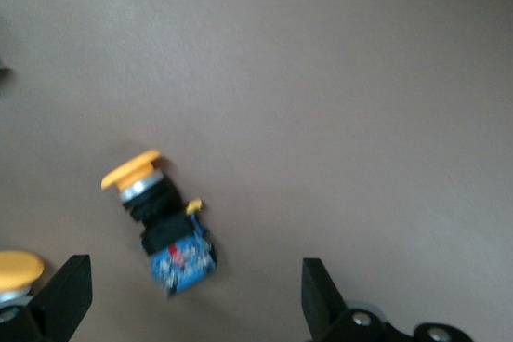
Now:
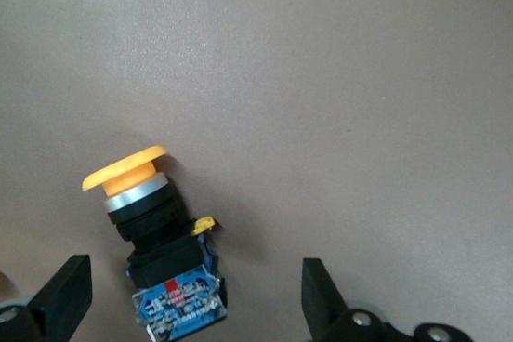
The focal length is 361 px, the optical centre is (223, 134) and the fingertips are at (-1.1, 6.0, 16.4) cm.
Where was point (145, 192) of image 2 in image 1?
[147, 185]
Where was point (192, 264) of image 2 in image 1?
[187, 232]
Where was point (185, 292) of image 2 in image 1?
[183, 253]
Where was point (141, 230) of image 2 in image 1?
[147, 213]
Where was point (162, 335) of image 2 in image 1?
[171, 287]
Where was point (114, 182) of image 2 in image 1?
[124, 180]
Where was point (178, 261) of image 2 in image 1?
[176, 233]
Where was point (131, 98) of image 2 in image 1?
[130, 117]
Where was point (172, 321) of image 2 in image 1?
[176, 275]
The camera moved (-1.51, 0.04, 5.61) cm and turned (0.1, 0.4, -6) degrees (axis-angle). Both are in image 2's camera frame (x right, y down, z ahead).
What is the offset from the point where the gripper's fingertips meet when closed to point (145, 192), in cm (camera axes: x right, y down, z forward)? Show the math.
Same point in image 1: (147, 185)
Lens distortion: small
Corrected for the turn = (147, 185) rotated by (-0.1, -0.4, 6) degrees = (139, 177)
Parallax in y = 177 - 192 = -15 px
Pixels from centre = 177 - 134 = 43 px
Depth = (focal length * move down - pixels from centre * move ahead) / parallax = (361 * 0.04 - 43 * 5.61) / (-15) = (14.44 - 241.23) / (-15) = -226.79 / (-15) = 15.1 cm
Right of the camera = (x - centre x) * depth / focal length = (145 - 223) * 15.1 / 361 = -3.3 cm
Down from the camera = (y - centre y) * depth / focal length = (192 - 134) * 15.1 / 361 = 2.4 cm
From the fingertips = (right, down, depth) - fingertips = (-3.3, 2.4, 15.1) - (-1.1, 6.0, 16.4) = (-2.2, -3.6, -1.3) cm
Between the fingers? no
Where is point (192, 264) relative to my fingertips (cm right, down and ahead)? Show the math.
Same point in image 1: (187, 232)
Lens distortion: small
Corrected for the turn = (187, 232) rotated by (-0.1, -0.4, 6) degrees = (174, 228)
Parallax in y = 228 - 264 = -36 px
Pixels from centre = 228 - 134 = 94 px
Depth = (focal length * move down - pixels from centre * move ahead) / parallax = (361 * 0.04 - 94 * 5.61) / (-36) = (14.44 - 527.34) / (-36) = -512.9 / (-36) = 14.2 cm
Right of the camera = (x - centre x) * depth / focal length = (192 - 223) * 14.2 / 361 = -1.2 cm
Down from the camera = (y - centre y) * depth / focal length = (264 - 134) * 14.2 / 361 = 5.1 cm
From the fingertips = (right, down, depth) - fingertips = (-1.2, 5.1, 14.2) - (-1.1, 6.0, 16.4) = (-0.1, -0.9, -2.2) cm
Between the fingers? maybe
